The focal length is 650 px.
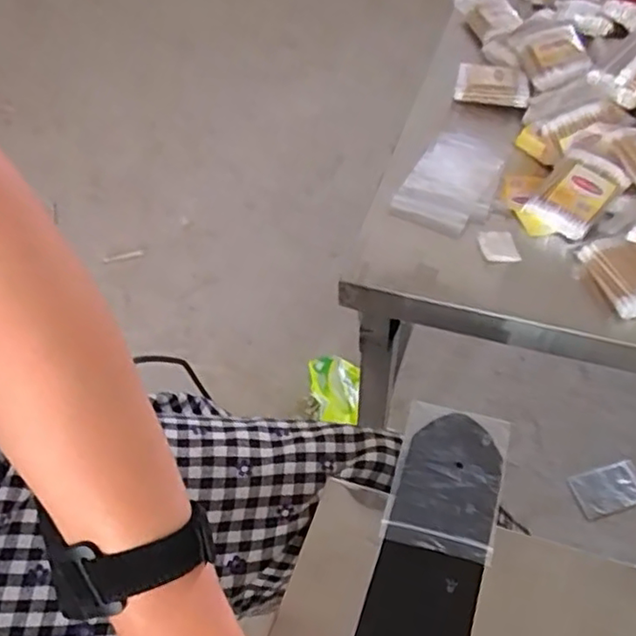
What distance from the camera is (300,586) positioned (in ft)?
2.237

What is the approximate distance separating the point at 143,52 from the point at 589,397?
56.13 inches

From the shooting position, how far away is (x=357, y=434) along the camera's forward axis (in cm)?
44.6

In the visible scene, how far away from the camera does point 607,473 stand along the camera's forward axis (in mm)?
930

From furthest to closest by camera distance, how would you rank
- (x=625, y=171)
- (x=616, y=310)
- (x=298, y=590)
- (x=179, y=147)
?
(x=179, y=147)
(x=298, y=590)
(x=625, y=171)
(x=616, y=310)

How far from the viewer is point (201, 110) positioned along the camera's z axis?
5.203ft

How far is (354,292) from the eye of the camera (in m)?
0.542

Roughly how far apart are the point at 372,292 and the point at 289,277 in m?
0.682

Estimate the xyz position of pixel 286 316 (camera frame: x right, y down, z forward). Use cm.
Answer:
(-5.2, 0.4, 114.0)

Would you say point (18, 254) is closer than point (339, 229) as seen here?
Yes

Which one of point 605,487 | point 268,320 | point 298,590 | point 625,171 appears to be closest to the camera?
point 625,171

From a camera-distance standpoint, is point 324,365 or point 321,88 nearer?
point 324,365

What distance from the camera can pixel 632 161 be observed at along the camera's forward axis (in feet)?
1.871

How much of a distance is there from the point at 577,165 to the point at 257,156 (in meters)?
1.003

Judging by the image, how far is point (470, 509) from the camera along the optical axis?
0.377m

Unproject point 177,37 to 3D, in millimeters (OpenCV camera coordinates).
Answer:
(-348, -689, 1763)

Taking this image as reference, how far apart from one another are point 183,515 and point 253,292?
929 millimetres

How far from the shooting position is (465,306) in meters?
0.516

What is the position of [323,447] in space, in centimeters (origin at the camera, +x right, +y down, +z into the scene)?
(0.4, 9.0, 43.2)

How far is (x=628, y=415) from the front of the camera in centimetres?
99.8

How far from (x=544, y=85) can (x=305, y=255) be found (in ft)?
2.051

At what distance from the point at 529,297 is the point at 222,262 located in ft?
2.785

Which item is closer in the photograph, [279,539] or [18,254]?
[18,254]
